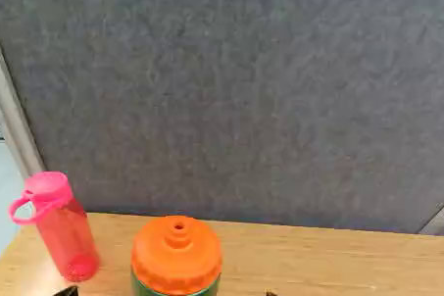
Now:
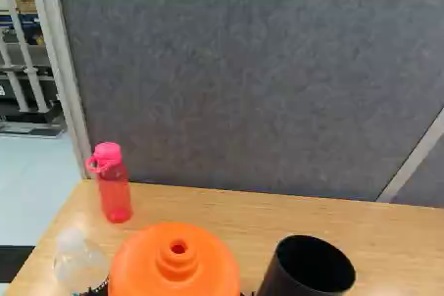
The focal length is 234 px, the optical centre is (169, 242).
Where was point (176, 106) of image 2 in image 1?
[159, 112]
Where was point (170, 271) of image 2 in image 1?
moved
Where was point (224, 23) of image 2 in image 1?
out of view
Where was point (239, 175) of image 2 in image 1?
[246, 203]
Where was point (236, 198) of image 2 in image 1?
[243, 234]
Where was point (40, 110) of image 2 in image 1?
hidden
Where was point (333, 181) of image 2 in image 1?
[369, 209]
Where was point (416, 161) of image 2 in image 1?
out of view
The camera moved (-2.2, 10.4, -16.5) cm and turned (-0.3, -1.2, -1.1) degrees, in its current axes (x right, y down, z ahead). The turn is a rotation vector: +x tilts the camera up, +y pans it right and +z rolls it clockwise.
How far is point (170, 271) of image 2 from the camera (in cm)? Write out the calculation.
Same point in image 1: it moved, so can't triangulate
Depth ≈ 10.4 cm
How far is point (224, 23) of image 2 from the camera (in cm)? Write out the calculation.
Same point in image 1: out of view, so can't triangulate
Depth ≈ 43.1 cm
